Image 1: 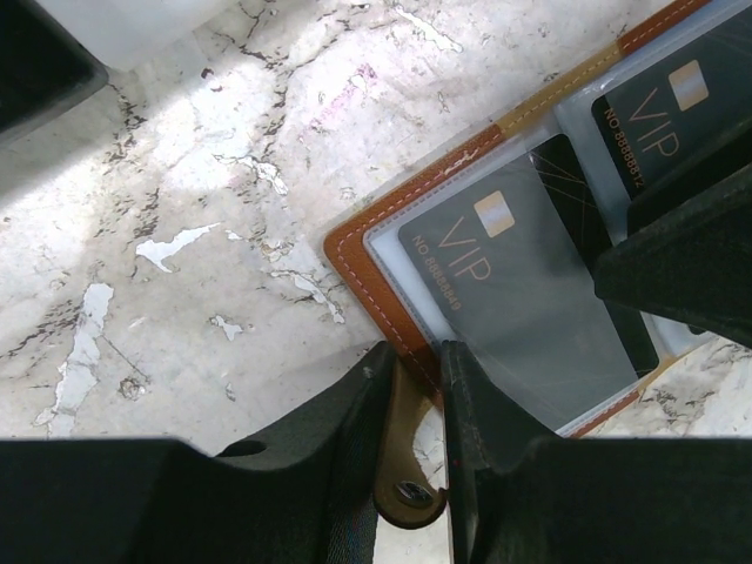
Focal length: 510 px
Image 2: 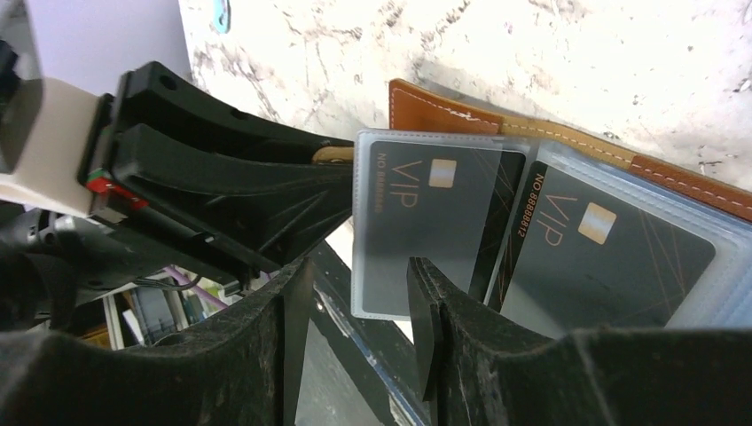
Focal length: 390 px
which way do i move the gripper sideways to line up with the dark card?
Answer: right
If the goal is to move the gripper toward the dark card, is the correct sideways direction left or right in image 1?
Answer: right
